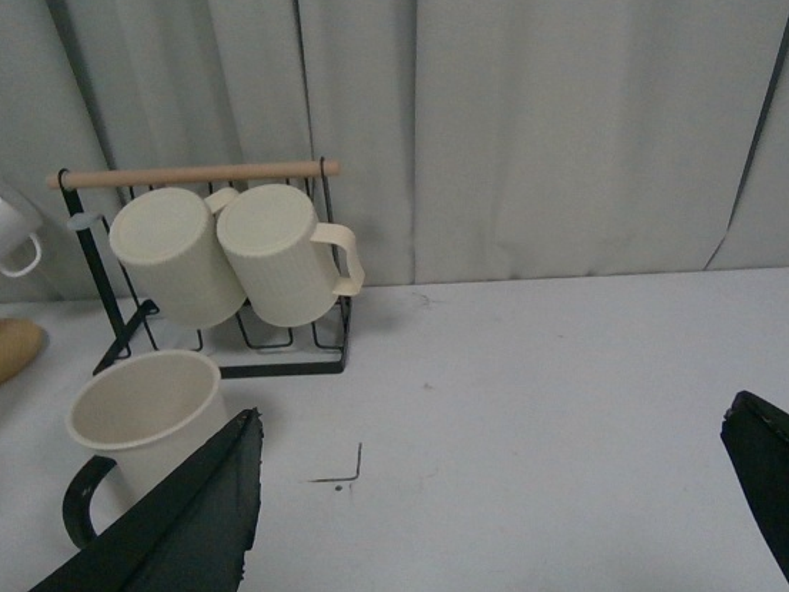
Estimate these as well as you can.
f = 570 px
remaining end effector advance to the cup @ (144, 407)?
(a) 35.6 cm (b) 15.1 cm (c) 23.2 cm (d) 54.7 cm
c
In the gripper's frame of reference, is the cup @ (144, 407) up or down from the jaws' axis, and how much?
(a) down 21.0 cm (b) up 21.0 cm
a
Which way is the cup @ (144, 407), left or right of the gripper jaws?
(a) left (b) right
a
